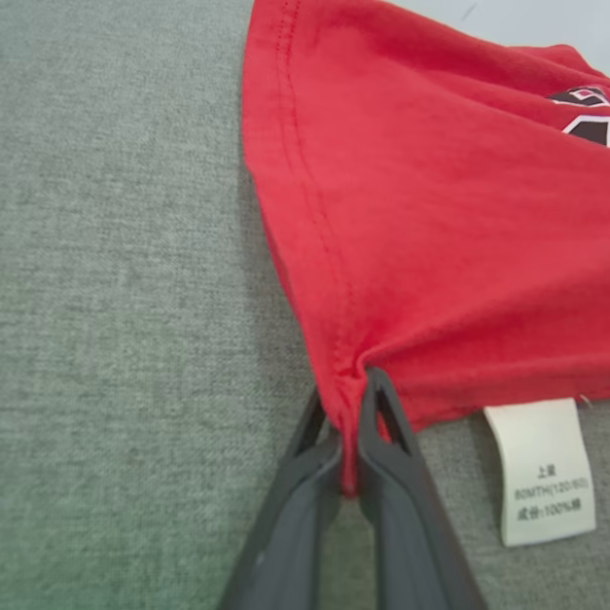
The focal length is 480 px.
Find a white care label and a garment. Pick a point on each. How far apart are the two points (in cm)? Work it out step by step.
White care label: at (550, 489), depth ≈ 10.9 cm
Garment: at (550, 236), depth ≈ 16.2 cm
Difference in the image plane ≈ 7.3 cm
Depth difference = 16.2 - 10.9 = 5.3 cm
Total distance = √(difference in the image plane² + depth difference²) = √(7.3² + 5.3²) = 9.0 cm
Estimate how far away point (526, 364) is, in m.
0.129
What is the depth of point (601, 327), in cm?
14.5
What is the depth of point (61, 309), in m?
0.105
